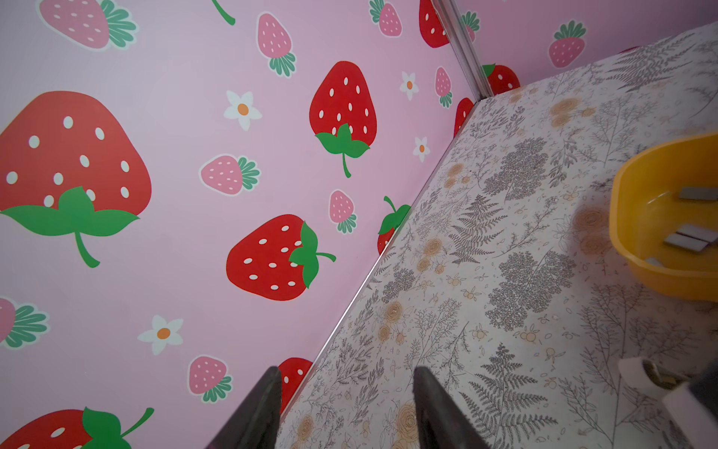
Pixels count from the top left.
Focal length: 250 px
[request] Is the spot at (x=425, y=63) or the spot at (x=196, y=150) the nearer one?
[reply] spot at (x=196, y=150)
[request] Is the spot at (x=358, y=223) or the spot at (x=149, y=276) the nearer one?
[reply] spot at (x=149, y=276)
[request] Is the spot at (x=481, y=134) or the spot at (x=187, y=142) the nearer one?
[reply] spot at (x=187, y=142)
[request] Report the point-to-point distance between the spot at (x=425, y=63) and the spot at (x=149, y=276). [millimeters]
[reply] 754
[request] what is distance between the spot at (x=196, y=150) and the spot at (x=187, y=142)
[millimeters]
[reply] 17
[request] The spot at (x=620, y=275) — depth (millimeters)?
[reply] 293
